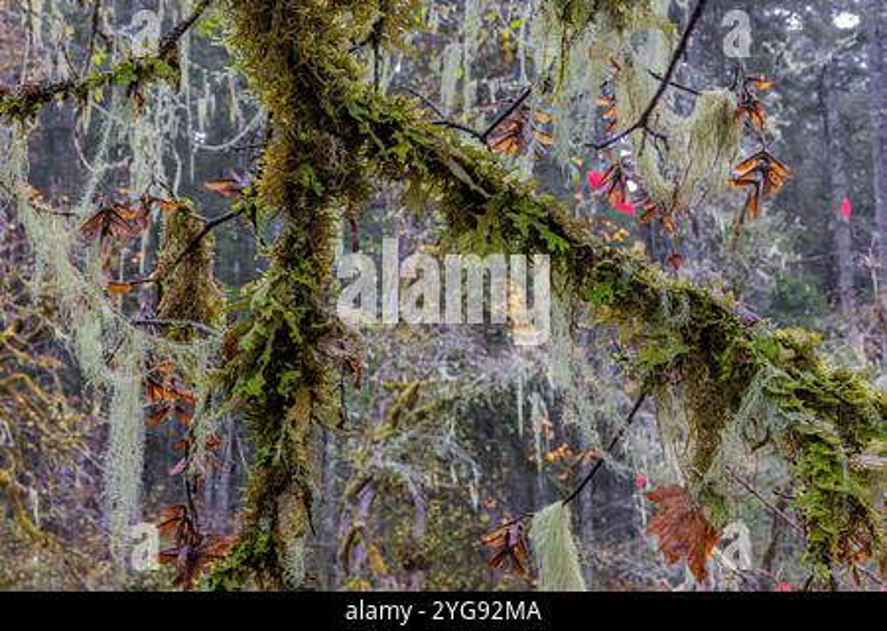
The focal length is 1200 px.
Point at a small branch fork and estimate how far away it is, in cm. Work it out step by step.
Location: (596, 464)
Edges: (499, 527), (645, 399)
Span in the image = sqrt((645 - 499)^2 + (527 - 399)^2) = 194 px
Physical span ≈ 21.5 cm
Depth = focal length * physical span / span in the image = 1200 * 21.5 / 194 = 133.0 cm
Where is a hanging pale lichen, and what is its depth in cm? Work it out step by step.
Location: (125, 444)
Edges: (119, 560), (135, 336)
Span in the image = sqrt((135 - 119)^2 + (560 - 336)^2) = 225 px
Physical span ≈ 25.7 cm
Depth = focal length * physical span / span in the image = 1200 * 25.7 / 225 = 137.1 cm
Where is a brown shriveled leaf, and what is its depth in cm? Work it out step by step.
Location: (681, 529)
Edges: (661, 488), (704, 578)
Span in the image = sqrt((704 - 661)^2 + (578 - 488)^2) = 100 px
Physical span ≈ 11.0 cm
Depth = focal length * physical span / span in the image = 1200 * 11.0 / 100 = 132.0 cm
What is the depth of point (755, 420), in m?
1.24
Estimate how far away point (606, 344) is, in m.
1.35
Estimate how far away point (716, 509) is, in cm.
128.2
